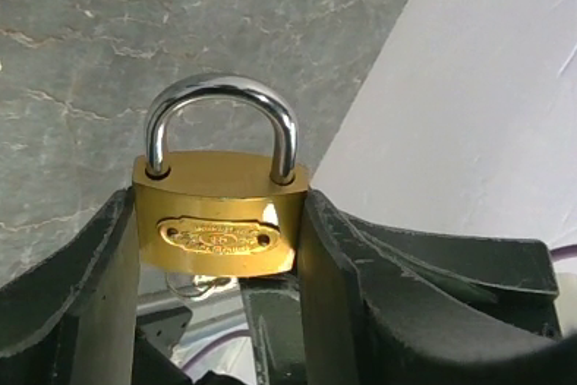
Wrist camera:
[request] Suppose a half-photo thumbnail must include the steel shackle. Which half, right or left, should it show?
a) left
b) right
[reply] a
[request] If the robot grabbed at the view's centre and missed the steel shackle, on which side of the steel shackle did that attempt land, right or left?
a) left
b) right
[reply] b
